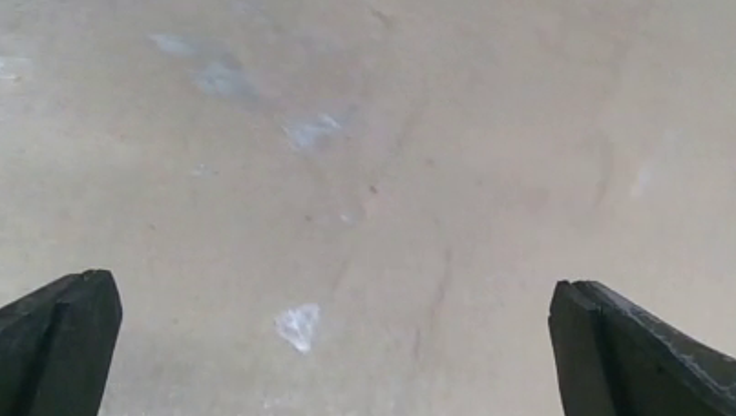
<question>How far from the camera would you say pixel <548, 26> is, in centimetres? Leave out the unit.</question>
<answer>29.8</answer>
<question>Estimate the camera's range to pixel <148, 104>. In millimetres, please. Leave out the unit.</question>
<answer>254</answer>
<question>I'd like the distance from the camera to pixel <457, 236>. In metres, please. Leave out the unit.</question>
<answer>0.299</answer>
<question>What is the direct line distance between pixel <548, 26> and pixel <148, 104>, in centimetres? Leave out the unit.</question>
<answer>15.2</answer>
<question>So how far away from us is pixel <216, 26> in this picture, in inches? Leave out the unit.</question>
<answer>10.1</answer>
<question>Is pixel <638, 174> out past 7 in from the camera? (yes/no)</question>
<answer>Yes.</answer>
